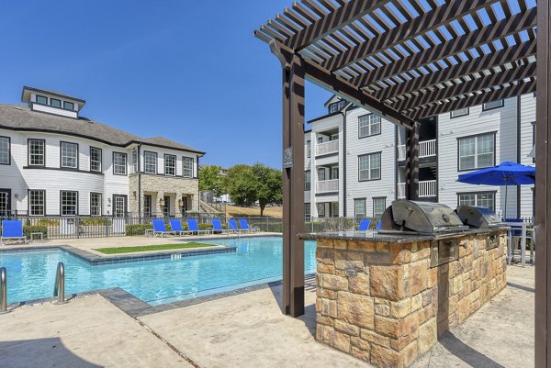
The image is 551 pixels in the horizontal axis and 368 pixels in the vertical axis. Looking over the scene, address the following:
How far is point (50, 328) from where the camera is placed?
3818 mm

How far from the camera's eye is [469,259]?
4051mm

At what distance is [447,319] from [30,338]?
15.0ft

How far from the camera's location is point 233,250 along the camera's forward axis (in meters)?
13.7

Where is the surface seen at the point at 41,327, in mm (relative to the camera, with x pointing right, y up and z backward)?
(-2814, -1725, -3889)

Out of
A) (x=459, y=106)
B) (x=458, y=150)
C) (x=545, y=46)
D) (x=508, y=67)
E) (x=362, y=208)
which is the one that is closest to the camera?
(x=545, y=46)

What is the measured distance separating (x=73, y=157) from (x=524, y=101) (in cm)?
2573

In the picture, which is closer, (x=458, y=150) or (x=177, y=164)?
(x=458, y=150)

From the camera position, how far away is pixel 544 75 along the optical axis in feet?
7.14

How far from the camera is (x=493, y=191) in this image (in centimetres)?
1599

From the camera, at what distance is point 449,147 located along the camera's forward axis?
1802 cm

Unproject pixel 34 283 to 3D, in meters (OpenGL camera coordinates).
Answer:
(-6.15, -2.53, -8.24)

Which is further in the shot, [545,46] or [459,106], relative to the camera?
[459,106]

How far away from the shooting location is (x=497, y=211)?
51.8ft

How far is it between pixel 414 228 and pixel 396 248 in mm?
670

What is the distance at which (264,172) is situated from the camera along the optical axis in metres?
38.3

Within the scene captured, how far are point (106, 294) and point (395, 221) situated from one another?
15.8 feet

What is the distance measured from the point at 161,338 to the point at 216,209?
30954 millimetres

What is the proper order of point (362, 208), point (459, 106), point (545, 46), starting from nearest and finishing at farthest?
1. point (545, 46)
2. point (459, 106)
3. point (362, 208)

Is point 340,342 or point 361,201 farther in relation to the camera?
point 361,201

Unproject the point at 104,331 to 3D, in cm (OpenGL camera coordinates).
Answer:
(-195, -168, -368)

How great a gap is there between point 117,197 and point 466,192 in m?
22.9

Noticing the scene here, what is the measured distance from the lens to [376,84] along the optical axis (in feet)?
18.0
